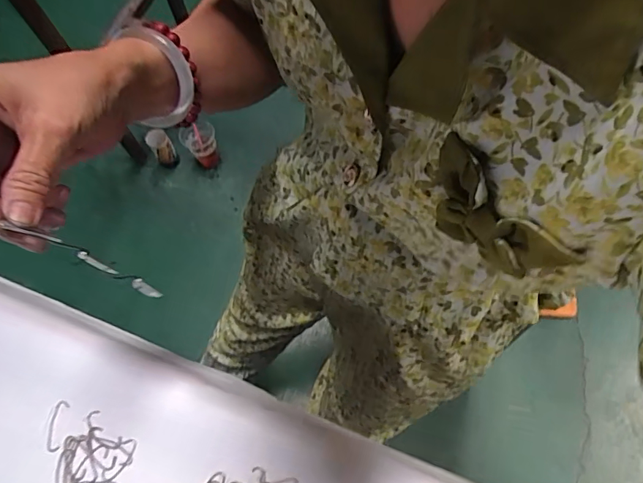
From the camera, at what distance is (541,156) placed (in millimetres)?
214

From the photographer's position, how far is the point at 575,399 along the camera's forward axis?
1142mm

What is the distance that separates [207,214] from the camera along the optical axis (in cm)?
143.9

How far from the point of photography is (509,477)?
1078 mm

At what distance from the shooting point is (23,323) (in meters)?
0.531

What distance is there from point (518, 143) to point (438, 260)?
0.426 ft

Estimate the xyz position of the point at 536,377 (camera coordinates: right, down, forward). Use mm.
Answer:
(566, 360, 1181)

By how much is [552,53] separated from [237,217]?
130.0cm

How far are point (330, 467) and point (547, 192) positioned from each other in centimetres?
29.6

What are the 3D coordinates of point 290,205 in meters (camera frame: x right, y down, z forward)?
(-0.030, -0.036, 0.494)

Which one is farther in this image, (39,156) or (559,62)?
(39,156)

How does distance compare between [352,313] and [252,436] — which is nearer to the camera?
[252,436]

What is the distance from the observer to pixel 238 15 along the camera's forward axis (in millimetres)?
418

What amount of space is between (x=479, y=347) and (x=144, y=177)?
1.307 meters

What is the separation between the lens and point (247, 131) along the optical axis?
4.658 ft

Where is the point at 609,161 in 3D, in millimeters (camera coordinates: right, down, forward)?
(108, -30, 172)

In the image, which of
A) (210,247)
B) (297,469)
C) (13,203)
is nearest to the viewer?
(13,203)

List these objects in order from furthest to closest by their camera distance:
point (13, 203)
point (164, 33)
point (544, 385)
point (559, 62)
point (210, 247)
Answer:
point (210, 247) → point (544, 385) → point (164, 33) → point (13, 203) → point (559, 62)

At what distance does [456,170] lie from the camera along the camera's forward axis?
25.4 centimetres

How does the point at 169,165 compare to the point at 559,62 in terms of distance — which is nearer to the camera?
the point at 559,62

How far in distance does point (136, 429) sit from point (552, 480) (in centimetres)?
105.5

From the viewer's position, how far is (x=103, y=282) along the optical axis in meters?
1.494

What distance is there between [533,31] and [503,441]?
3.848 ft
